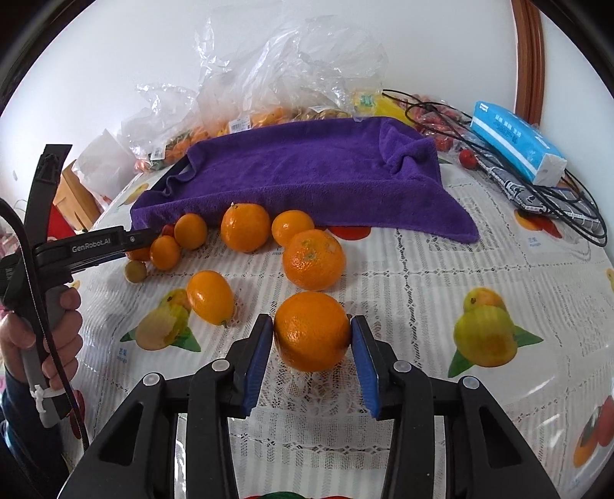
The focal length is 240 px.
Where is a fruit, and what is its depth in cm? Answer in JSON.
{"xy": [246, 222], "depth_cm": 18.0}
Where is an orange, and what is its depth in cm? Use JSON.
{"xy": [312, 324], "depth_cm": 10.7}
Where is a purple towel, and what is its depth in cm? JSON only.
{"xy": [372, 172], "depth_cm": 24.9}
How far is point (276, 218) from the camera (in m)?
0.186
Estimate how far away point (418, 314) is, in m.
0.141
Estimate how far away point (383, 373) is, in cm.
7.2
